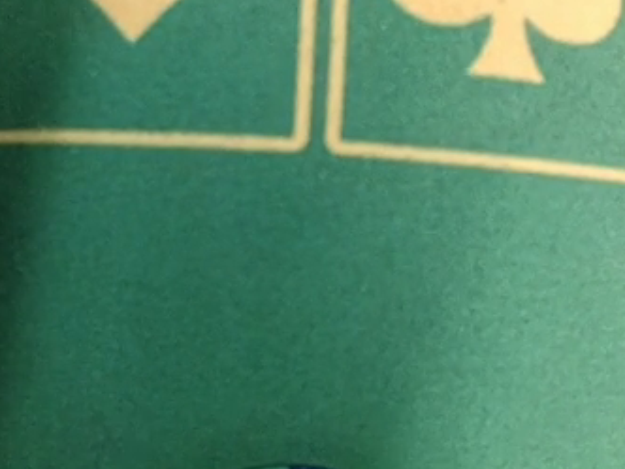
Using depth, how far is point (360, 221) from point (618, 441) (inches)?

2.2

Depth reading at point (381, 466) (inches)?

3.4

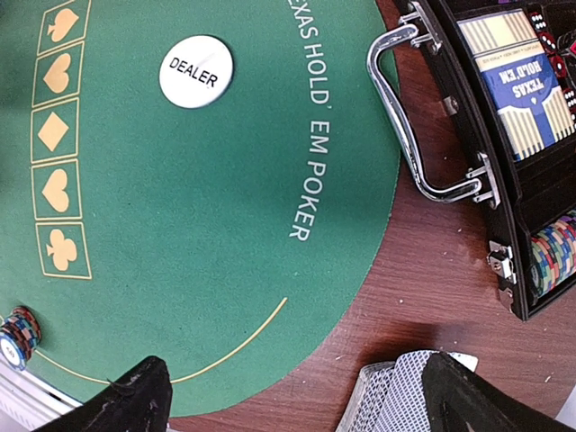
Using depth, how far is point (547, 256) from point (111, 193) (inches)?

11.0

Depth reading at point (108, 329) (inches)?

7.6

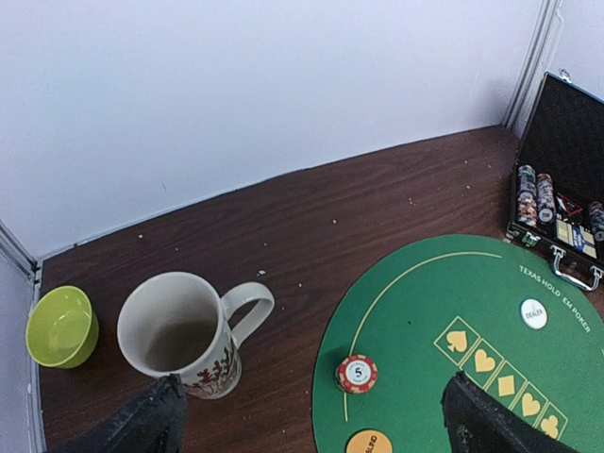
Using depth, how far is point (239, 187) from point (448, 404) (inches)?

19.5

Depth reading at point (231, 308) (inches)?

10.1

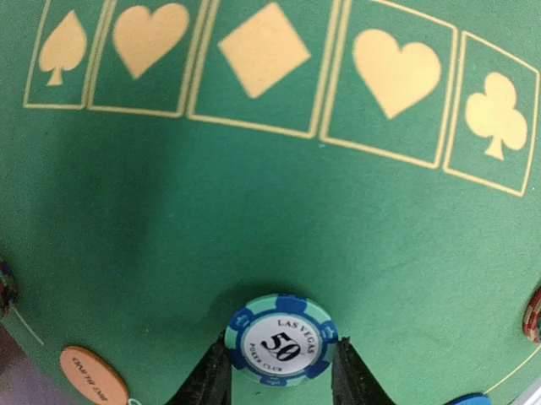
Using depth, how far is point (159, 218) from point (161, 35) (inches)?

2.7

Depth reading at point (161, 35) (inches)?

3.3

